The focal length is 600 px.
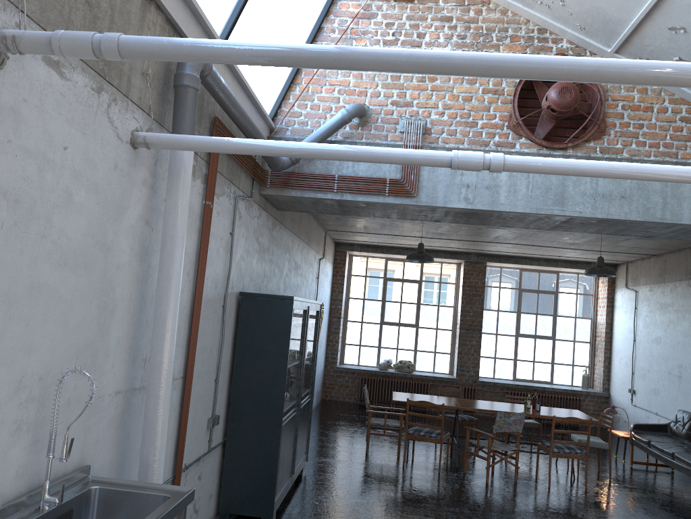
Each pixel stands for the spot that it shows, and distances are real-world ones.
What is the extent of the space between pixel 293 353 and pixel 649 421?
8.75 metres

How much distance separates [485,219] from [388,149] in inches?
158

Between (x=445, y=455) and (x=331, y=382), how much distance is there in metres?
5.33

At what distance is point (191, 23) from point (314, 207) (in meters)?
3.35

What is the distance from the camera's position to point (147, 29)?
3.65 meters

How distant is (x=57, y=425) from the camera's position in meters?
3.00

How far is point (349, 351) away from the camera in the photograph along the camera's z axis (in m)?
15.6

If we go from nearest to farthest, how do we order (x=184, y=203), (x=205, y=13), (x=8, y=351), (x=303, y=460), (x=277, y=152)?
(x=8, y=351), (x=277, y=152), (x=184, y=203), (x=205, y=13), (x=303, y=460)

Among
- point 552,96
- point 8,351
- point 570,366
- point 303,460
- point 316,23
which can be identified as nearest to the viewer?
point 8,351

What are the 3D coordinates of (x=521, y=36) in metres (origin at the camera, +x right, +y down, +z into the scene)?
(1.99, -2.52, 6.79)

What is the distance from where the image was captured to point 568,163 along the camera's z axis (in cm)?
333

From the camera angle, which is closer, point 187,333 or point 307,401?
point 187,333

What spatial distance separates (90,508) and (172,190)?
1856mm

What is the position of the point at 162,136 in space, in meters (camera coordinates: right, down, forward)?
(-1.09, -0.73, 3.55)

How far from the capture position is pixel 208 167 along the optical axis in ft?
16.0

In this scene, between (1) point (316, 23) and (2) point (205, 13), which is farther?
(1) point (316, 23)

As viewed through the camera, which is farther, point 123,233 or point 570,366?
point 570,366

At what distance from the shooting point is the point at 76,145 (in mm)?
2972

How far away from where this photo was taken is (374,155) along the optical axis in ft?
11.3

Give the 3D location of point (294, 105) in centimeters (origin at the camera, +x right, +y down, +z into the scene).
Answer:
(-59, -179, 693)

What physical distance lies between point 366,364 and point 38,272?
13.2 m

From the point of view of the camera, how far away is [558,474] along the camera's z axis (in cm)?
921

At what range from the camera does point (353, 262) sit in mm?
15787
